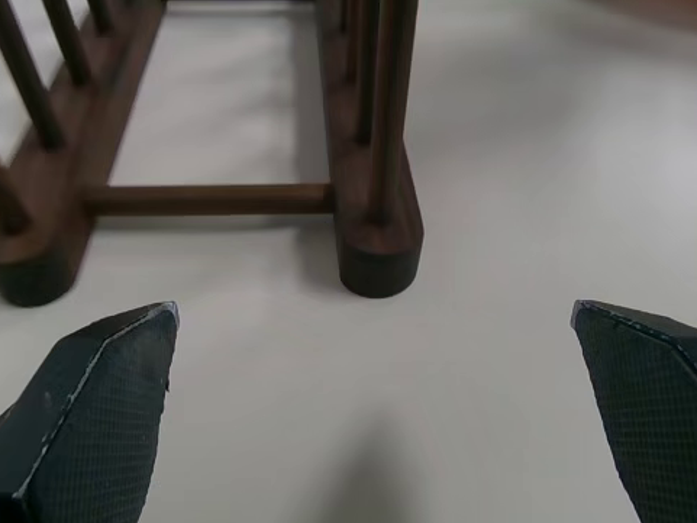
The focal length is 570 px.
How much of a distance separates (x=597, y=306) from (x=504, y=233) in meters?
0.086

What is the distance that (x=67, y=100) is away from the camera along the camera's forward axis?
19.3 cm

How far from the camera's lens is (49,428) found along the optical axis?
0.196ft

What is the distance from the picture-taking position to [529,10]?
0.289 metres

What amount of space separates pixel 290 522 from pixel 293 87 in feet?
0.565

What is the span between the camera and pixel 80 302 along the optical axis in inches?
6.25

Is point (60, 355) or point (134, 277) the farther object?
point (134, 277)

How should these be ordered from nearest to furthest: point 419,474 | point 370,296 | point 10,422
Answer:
point 10,422, point 419,474, point 370,296

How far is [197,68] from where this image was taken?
0.805 feet

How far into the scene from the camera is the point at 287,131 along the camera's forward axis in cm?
21.5

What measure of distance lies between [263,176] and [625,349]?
0.454 ft

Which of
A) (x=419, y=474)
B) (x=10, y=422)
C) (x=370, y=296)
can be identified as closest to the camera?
(x=10, y=422)

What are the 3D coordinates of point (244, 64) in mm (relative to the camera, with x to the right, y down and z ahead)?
(-45, -85, 248)

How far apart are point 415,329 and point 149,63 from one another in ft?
0.575

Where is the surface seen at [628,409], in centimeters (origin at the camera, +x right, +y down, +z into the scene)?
(4.2, 2.2, 8.7)

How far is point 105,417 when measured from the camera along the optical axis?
0.070m

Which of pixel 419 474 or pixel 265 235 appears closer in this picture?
pixel 419 474

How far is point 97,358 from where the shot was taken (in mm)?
71

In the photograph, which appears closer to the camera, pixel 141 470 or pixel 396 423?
pixel 141 470

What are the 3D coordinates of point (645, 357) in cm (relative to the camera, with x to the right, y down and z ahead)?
(4.2, 1.3, 8.2)

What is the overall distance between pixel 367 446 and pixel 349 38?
0.445 feet

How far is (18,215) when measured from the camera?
15.0 cm

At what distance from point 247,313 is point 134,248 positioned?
1.77 inches
